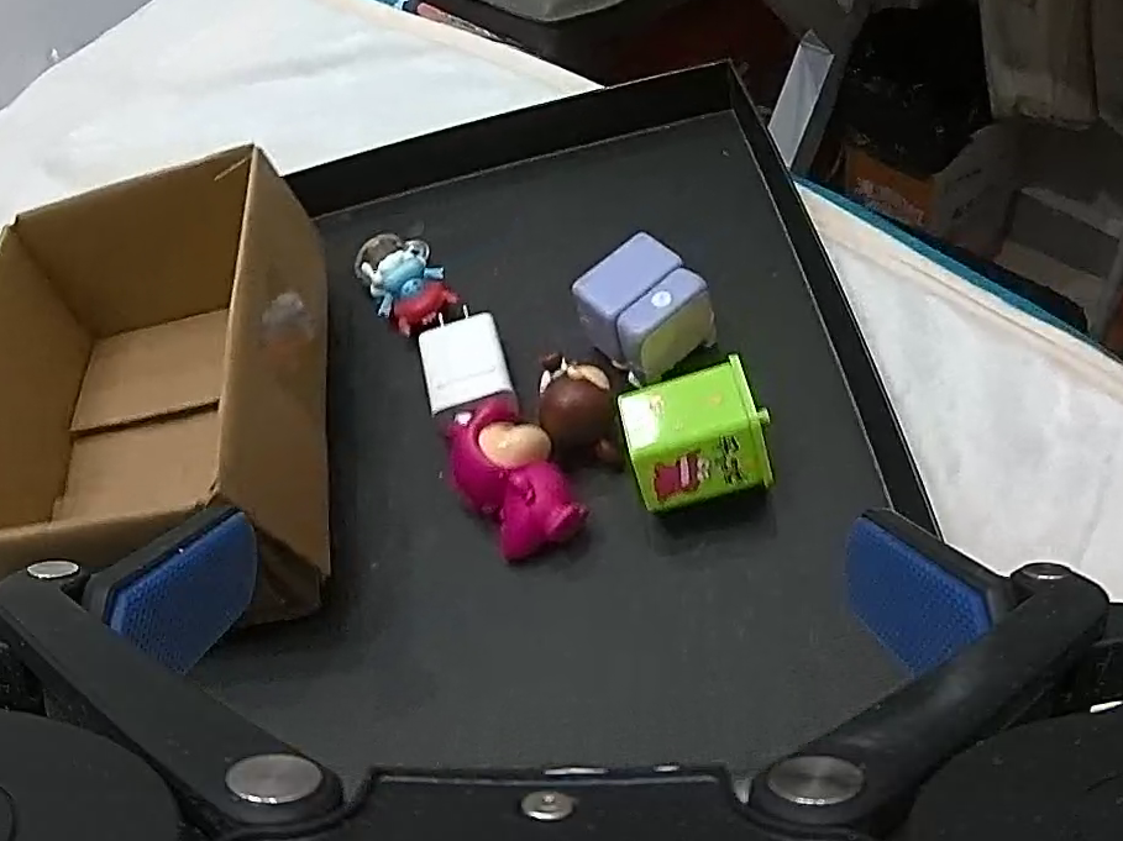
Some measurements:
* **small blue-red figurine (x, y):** (405,282)
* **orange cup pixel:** Orange cup not visible
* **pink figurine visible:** Yes
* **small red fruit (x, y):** Not visible
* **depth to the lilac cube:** 38 cm
